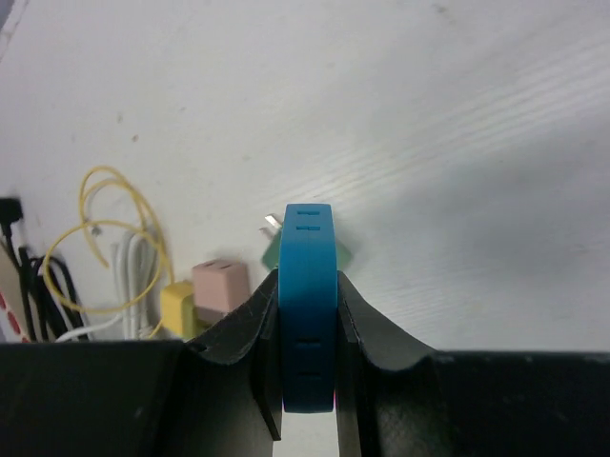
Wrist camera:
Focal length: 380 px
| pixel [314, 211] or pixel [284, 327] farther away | pixel [314, 211] |
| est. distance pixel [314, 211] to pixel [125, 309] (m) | 0.29 |
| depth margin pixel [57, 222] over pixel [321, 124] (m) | 0.22 |
